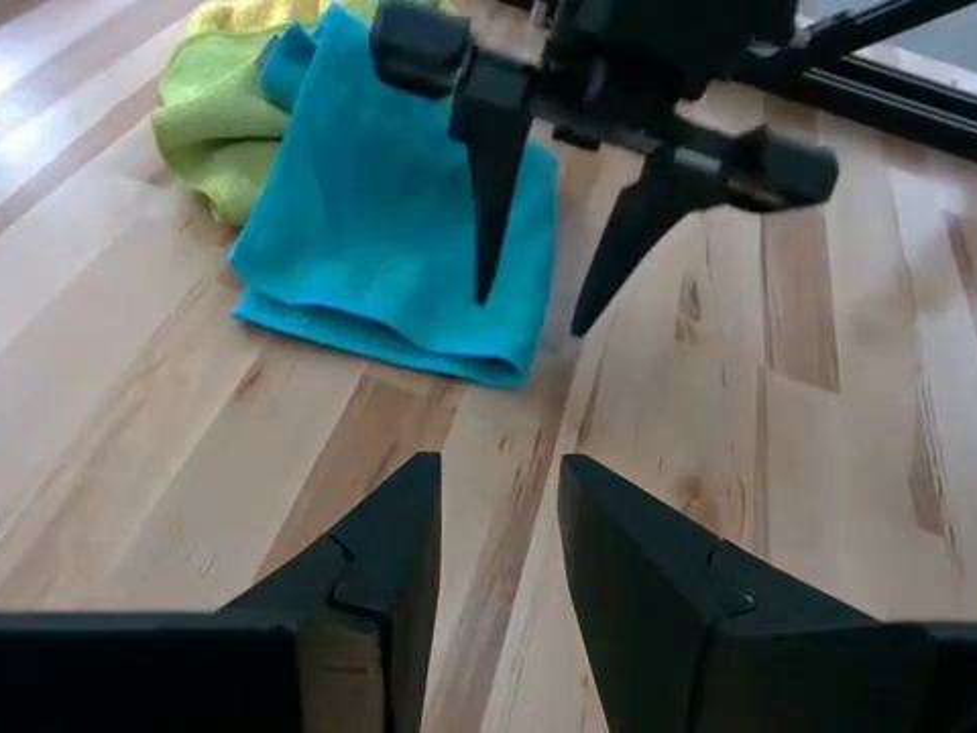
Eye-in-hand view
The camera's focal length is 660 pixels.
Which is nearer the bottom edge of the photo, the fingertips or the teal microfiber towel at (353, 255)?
The fingertips are closer to the bottom edge than the teal microfiber towel at (353, 255).
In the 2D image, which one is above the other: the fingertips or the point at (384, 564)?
The fingertips appear above the point at (384, 564) in the 2D image.
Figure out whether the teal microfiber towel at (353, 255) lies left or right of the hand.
Left.
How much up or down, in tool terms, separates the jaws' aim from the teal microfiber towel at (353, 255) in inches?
Shift 0.1in up to line up.
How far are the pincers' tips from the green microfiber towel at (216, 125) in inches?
About 10.6in straight-line.
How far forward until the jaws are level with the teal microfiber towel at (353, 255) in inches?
8.2in more.
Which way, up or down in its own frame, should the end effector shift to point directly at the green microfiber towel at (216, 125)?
The gripper should go up.
